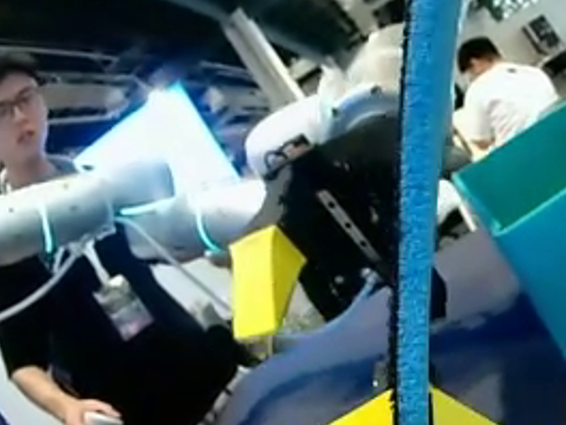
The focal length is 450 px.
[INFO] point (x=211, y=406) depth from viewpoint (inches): 39.5
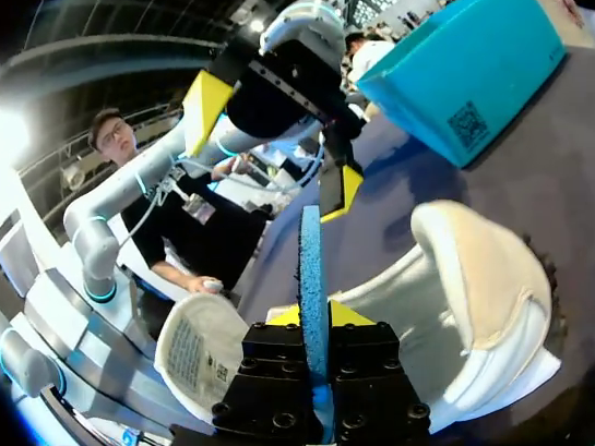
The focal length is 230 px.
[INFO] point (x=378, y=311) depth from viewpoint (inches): 4.8
